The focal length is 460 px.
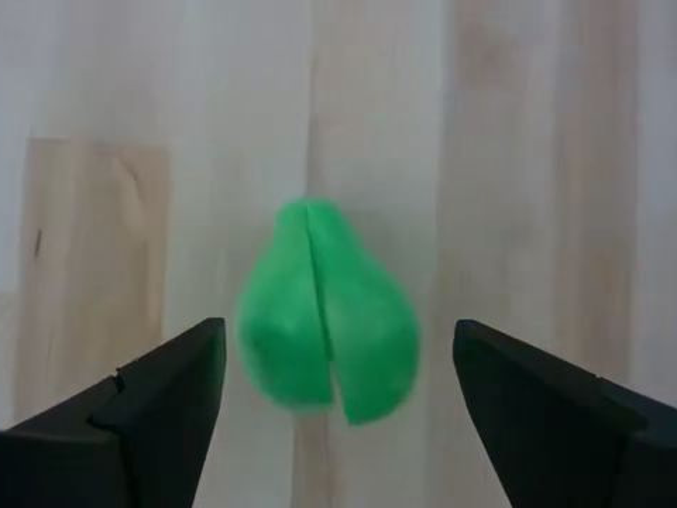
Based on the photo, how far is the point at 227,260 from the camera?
17.1 cm

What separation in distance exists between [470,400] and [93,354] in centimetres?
12.8

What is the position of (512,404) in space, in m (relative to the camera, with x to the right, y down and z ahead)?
(0.031, 0.027, 0.084)

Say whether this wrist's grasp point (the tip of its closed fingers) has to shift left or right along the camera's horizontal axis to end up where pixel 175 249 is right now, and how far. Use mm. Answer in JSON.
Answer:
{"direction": "left", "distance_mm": 62}

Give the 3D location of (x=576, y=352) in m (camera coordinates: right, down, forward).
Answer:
(0.103, 0.043, 0.208)

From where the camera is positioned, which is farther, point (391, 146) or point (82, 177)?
point (391, 146)

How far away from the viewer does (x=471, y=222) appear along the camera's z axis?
20.1cm

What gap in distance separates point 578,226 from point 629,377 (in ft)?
0.23

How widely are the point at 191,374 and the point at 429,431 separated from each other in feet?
0.44

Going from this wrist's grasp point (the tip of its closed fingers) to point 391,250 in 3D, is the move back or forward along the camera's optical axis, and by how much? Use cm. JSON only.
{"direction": "forward", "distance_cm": 8.0}

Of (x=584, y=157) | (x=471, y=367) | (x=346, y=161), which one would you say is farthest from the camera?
(x=584, y=157)

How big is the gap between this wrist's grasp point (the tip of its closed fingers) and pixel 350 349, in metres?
0.01

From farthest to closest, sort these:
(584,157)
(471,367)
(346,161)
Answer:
1. (584,157)
2. (346,161)
3. (471,367)

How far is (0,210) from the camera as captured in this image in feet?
0.49

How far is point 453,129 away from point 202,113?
10.6 centimetres

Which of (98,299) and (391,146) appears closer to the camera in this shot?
(98,299)

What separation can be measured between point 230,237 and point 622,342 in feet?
0.59

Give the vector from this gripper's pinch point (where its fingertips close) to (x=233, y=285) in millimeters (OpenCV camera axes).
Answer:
(-41, -8, 61)

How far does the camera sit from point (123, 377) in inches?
2.80

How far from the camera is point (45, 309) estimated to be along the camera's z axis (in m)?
0.15

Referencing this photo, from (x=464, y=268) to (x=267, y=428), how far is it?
4.08 inches

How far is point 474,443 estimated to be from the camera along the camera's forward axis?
19.2 centimetres

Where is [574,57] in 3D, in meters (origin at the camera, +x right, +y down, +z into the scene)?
(0.110, -0.092, 0.224)

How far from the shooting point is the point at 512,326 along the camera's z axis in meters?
0.20

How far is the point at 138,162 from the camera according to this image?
6.46 inches

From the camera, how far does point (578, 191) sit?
0.22 meters

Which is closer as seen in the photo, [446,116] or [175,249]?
[175,249]
